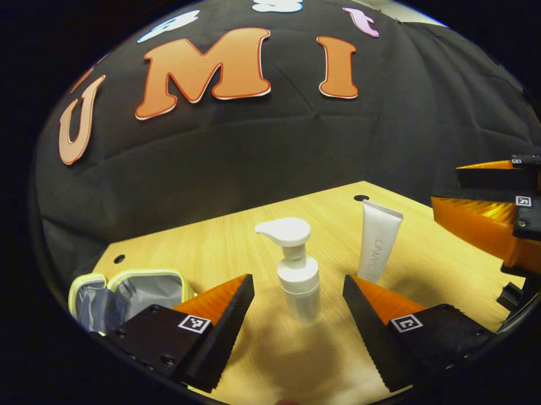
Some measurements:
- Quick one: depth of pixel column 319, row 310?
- approx. 20.8 cm
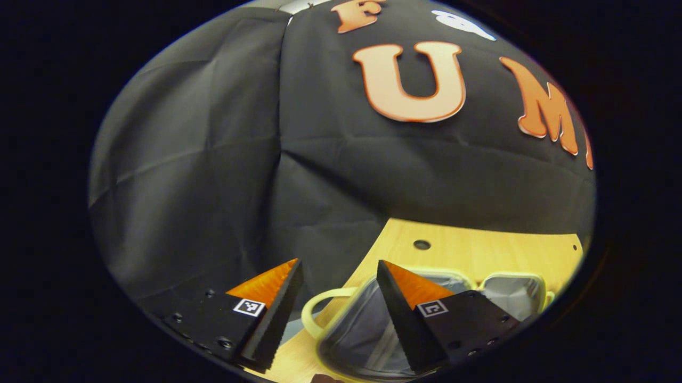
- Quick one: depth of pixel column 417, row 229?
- approx. 55.3 cm
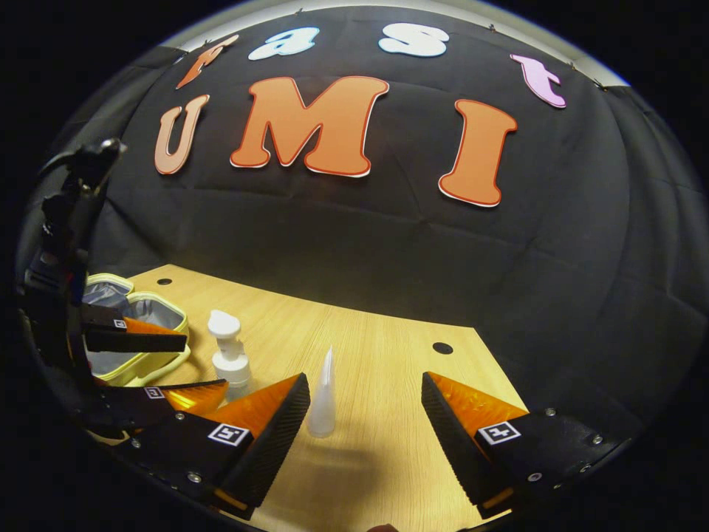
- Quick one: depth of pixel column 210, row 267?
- approx. 66.9 cm
